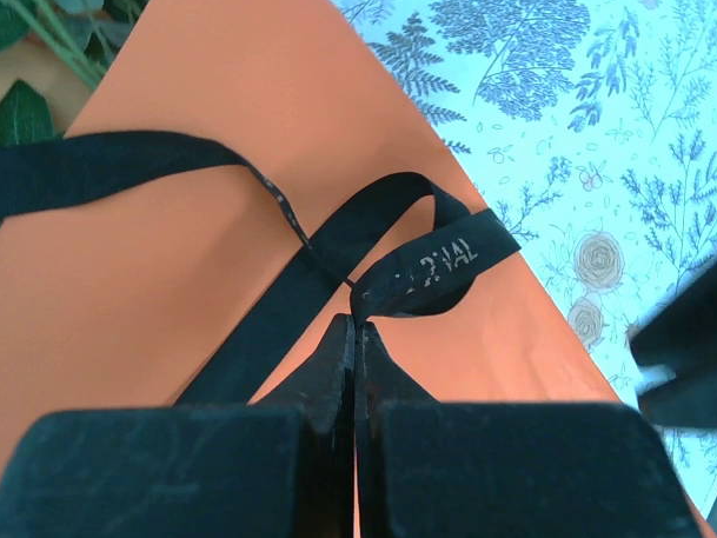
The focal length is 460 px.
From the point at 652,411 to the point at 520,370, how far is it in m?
0.107

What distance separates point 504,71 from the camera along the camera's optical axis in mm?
288

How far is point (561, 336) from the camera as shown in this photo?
0.228 meters

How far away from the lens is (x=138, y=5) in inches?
8.48

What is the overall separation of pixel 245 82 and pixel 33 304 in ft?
0.395

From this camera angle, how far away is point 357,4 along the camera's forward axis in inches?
10.46

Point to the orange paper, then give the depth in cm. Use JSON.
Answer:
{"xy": [216, 81], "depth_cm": 19.0}

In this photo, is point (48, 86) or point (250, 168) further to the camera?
point (48, 86)

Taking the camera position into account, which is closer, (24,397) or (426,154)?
(24,397)

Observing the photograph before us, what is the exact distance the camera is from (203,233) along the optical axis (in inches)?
7.43

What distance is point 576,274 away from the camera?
288 mm

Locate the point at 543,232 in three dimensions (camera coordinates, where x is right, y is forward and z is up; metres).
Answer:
(0.114, 0.284, 0.022)

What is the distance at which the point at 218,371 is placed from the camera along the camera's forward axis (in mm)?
190

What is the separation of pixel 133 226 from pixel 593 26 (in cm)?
31.6

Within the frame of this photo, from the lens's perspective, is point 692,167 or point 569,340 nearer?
point 569,340

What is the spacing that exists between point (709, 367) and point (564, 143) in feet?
0.731

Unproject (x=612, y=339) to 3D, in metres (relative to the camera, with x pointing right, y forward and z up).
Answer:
(0.160, 0.291, -0.044)

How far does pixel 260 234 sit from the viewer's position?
19.7cm
